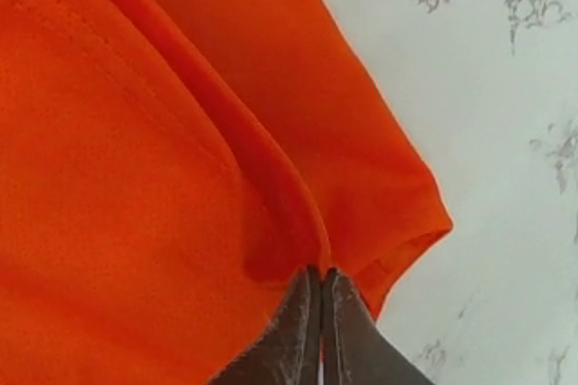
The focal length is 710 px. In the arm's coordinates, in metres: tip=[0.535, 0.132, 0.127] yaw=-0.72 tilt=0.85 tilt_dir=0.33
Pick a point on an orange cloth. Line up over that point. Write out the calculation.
Orange cloth: at (67, 109)
Where the gripper would land: (203, 229)
Gap right in the image ~ -0.036 m
Gap up in the image ~ 0.036 m
Image right, in the arm's axes = (cos(yaw), sin(yaw)) = (cos(-0.72), sin(-0.72)) = (0.752, -0.659)
Image up, in the arm's axes = (-sin(yaw), cos(yaw)) = (0.659, 0.752)
Move = gap right * image right + gap up * image up = -0.036 * (0.752, -0.659) + 0.036 * (0.659, 0.752) = (-0.003, 0.051) m
Target = tip + move = (0.535, 0.132) + (-0.003, 0.051) = (0.532, 0.183) m
Distance to move = sqrt((-0.003)**2 + 0.051**2) = 0.051 m
Lined up before moving (within 0.02 m)? 0.051 >= 0.02, so no
